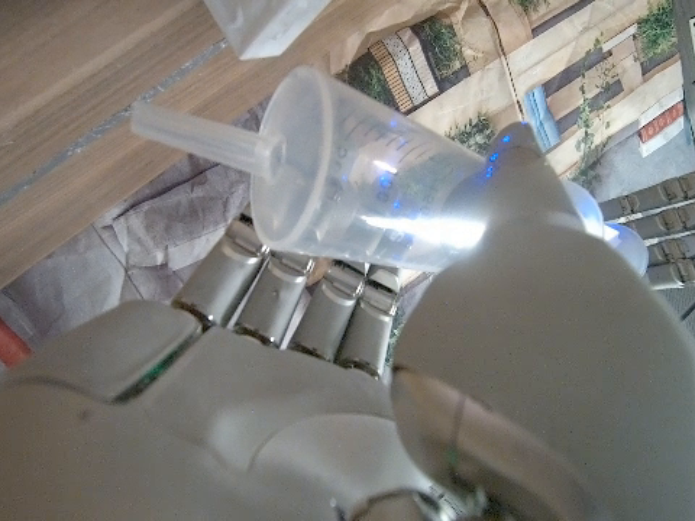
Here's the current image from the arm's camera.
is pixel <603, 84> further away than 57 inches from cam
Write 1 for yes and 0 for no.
0
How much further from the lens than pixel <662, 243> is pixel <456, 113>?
15.0 inches
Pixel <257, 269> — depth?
4.1 inches
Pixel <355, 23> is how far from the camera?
20.7 inches
